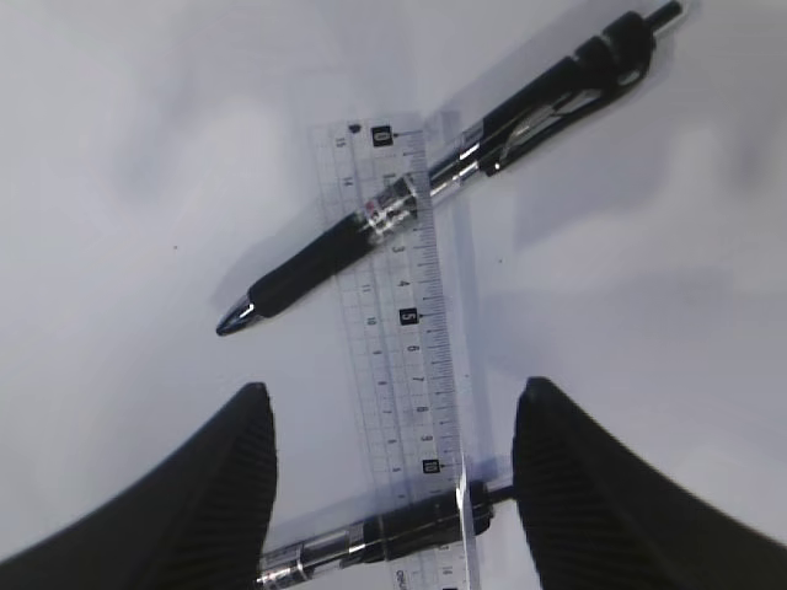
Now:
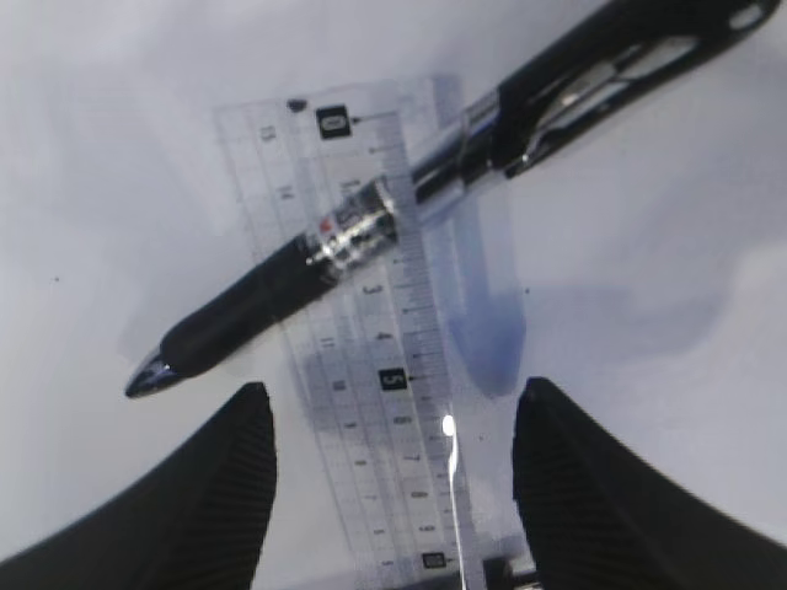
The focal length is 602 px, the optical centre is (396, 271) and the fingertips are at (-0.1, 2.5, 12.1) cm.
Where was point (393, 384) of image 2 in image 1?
[408, 320]
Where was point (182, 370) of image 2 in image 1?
[262, 312]
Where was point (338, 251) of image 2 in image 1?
[378, 222]
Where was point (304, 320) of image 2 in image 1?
[352, 272]
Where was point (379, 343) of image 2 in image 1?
[401, 289]
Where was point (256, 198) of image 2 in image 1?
[328, 185]
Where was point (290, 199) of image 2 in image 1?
[350, 186]
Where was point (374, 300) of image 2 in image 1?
[399, 257]
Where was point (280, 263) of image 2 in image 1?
[339, 231]
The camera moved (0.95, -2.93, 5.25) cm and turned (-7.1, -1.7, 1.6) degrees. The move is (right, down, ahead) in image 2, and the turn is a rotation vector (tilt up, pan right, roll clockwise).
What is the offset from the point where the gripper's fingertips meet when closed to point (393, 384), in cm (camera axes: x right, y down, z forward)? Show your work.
In image 1: (408, 320)
Lens distortion: small
Corrected for the turn = (408, 320) rotated by (7.1, 1.7, -1.6) degrees = (426, 245)
Parallax in y = 245 - 384 = -139 px
Pixels from centre = 245 - 271 = -26 px
Depth = (focal length * move down - pixels from centre * move ahead) / parallax = (602 * (-2.93) - (-26) * 5.25) / (-139) = (-1763.86 - (-136.5)) / (-139) = -1627.36 / (-139) = 11.7 cm
Right of the camera = (x - centre x) * depth / focal length = (393 - 396) * 11.7 / 602 = -0.1 cm
Down from the camera = (y - centre y) * depth / focal length = (384 - 271) * 11.7 / 602 = 2.2 cm
Offset = (right, down, depth) - fingertips = (-0.1, 2.2, 11.7) - (-0.1, 2.5, 12.1) = (0.0, -0.3, -0.4) cm
Between the fingers? yes
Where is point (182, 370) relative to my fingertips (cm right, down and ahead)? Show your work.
In image 1: (262, 312)
Lens distortion: small
Corrected for the turn = (262, 312) rotated by (7.1, 1.7, -1.6) degrees = (281, 241)
Parallax in y = 241 - 370 = -129 px
Pixels from centre = 241 - 271 = -30 px
Depth = (focal length * move down - pixels from centre * move ahead) / parallax = (602 * (-2.93) - (-30) * 5.25) / (-129) = (-1763.86 - (-157.5)) / (-129) = -1606.36 / (-129) = 12.5 cm
Right of the camera = (x - centre x) * depth / focal length = (182 - 396) * 12.5 / 602 = -4.4 cm
Down from the camera = (y - centre y) * depth / focal length = (370 - 271) * 12.5 / 602 = 2.1 cm
Offset = (right, down, depth) - fingertips = (-4.4, 2.1, 12.5) - (-0.1, 2.5, 12.1) = (-4.3, -0.4, 0.4) cm
Between the fingers? maybe
